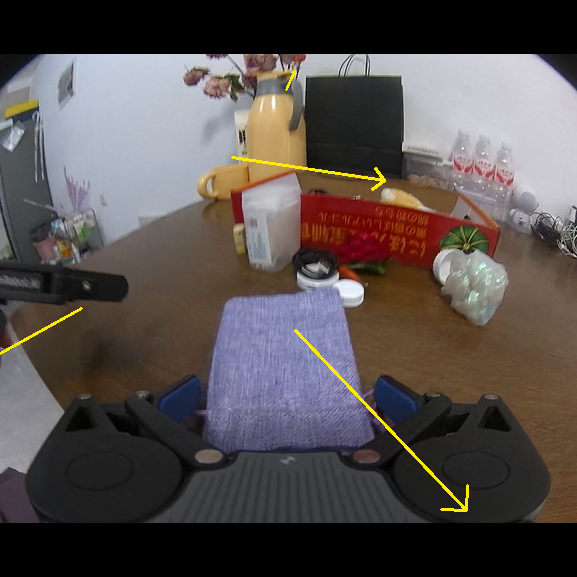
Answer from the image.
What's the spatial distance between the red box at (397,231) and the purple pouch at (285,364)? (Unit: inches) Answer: 7.7 inches.
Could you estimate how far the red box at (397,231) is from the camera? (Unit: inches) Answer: 10.5 inches.
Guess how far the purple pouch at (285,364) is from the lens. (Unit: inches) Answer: 6.8 inches.
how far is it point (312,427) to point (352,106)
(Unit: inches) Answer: 27.1 inches.
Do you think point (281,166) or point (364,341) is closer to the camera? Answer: Point (364,341).
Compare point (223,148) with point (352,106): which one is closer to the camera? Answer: Point (352,106).
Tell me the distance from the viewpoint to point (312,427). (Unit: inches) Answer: 5.2 inches.
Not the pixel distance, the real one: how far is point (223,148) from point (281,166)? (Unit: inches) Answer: 17.4 inches.
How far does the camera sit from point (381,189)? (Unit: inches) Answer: 17.4 inches.
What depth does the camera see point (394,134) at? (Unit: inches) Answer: 19.4 inches.
